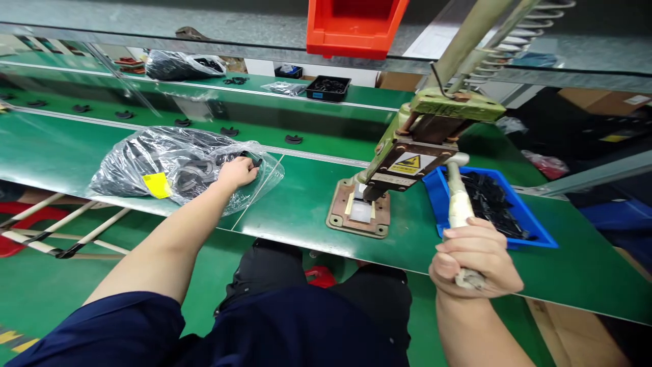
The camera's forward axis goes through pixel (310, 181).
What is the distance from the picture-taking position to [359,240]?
0.438 meters

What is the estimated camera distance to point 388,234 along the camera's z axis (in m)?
0.458

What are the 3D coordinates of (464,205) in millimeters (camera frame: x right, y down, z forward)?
(230, 47, 243)

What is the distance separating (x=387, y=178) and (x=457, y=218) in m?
0.126

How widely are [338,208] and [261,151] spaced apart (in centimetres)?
34.0

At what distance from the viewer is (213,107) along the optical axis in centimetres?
208.3

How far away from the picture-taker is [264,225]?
446mm

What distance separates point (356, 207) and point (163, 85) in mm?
1713

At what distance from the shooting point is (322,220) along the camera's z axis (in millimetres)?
469

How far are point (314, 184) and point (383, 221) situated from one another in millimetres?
258

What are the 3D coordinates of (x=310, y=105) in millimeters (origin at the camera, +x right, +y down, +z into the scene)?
(-4, -709, 1134)

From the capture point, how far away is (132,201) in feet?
1.697

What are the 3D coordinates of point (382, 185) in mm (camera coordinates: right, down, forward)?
(146, 10, 329)

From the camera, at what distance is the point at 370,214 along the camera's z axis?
1.412ft

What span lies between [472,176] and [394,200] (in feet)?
1.014

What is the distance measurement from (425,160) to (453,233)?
5.37 inches

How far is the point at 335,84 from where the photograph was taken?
3.779 feet

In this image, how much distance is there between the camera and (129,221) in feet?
3.806
